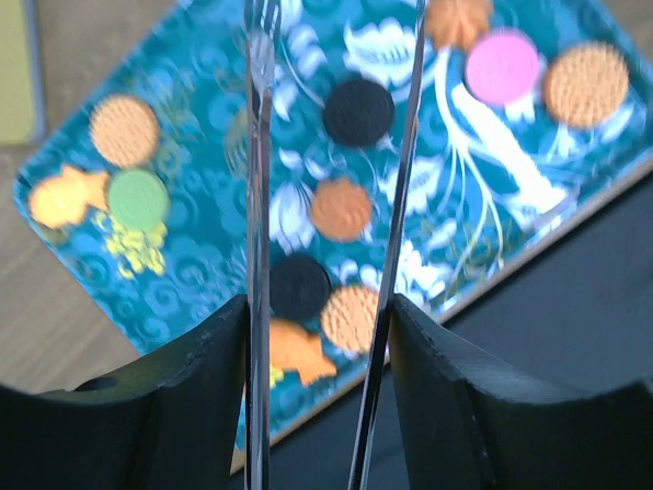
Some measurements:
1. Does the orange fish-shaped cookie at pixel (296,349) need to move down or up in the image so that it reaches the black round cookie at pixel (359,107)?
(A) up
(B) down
A
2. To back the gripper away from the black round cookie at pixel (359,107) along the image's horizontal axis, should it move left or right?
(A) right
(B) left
B
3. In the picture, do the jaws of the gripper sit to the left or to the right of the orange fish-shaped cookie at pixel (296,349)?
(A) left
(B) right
B
